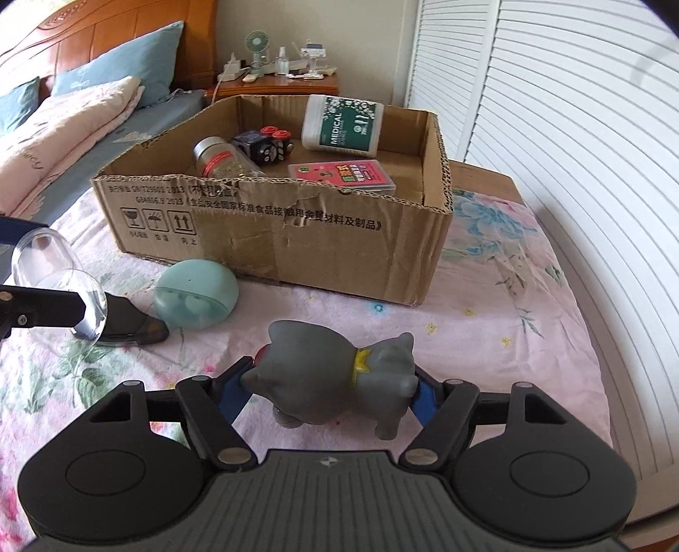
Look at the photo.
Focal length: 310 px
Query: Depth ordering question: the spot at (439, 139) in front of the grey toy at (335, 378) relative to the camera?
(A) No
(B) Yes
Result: (A) No
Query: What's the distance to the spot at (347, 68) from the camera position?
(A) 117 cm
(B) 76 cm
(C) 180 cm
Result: (A) 117 cm
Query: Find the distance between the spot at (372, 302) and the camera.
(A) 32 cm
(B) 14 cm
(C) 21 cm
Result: (C) 21 cm
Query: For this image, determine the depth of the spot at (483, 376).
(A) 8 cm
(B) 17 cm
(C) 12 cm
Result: (B) 17 cm
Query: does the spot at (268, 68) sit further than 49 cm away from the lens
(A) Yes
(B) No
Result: (A) Yes
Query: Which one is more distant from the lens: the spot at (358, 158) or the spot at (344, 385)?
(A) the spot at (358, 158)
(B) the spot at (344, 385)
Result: (A) the spot at (358, 158)
